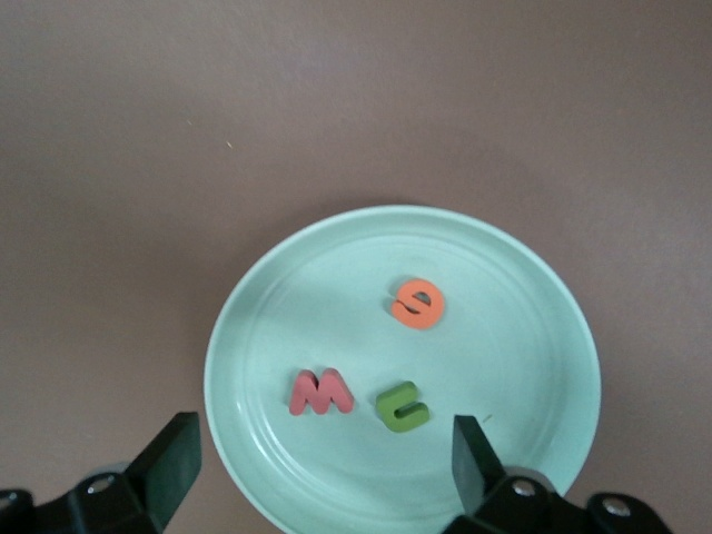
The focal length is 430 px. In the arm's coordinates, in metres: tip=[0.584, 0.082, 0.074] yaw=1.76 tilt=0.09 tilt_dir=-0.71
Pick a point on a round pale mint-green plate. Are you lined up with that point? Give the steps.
Round pale mint-green plate: at (507, 358)
Where the gripper would land: (347, 354)
Error right in the picture ≈ 0.086 m
Error up in the picture ≈ -0.001 m
Picture right, in the arm's axes = (cos(yaw), sin(yaw)) = (cos(1.76), sin(1.76)) = (-0.188, 0.982)
Picture up, in the arm's axes = (-sin(yaw), cos(yaw)) = (-0.982, -0.188)
Move = error right × picture right + error up × picture up = 0.086 × (-0.188, 0.982) + (-0.001) × (-0.982, -0.188) = (-0.015, 0.085) m
Goal = tip + move = (0.584, 0.082) + (-0.015, 0.085) = (0.569, 0.167) m
Length of the move = √((-0.015)² + 0.085²) = 0.086 m
Lined up (within 0.02 m)? 0.086 ≥ 0.02, so no
